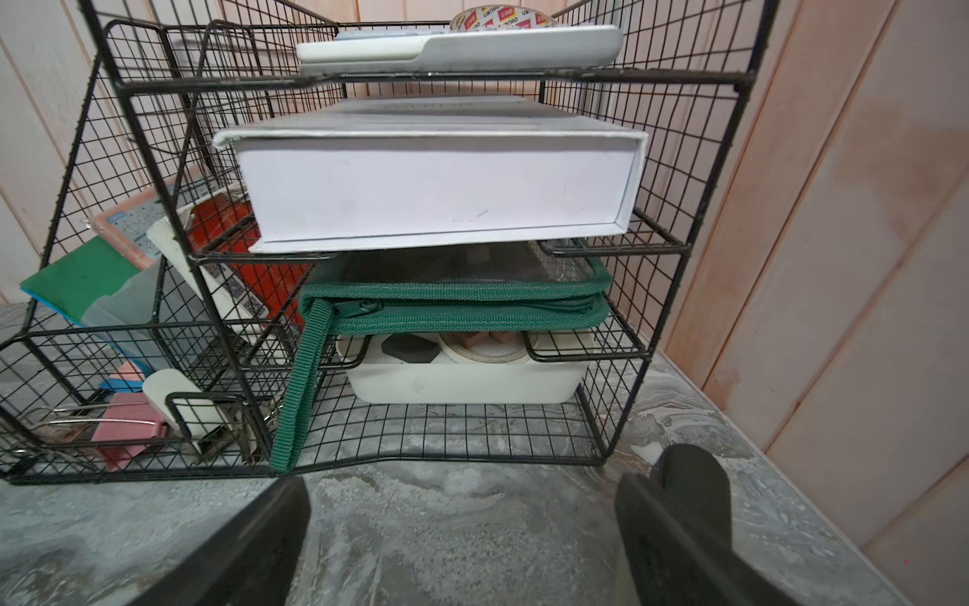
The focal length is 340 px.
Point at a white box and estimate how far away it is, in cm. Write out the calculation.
Pixel: (405, 171)
Edge pixels: (244, 180), (645, 159)
Apparent size = sqrt((645 - 244)^2 + (180 - 159)^2) = 402 px
Real size ≈ 16.4 cm
Depth = focal length * real size / apparent size = 340 * 16.4 / 402 = 13.9 cm
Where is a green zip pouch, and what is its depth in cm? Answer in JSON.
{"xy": [472, 287], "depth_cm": 18.4}
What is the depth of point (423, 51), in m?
0.170
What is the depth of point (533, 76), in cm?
15.4
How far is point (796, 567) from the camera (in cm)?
18.5
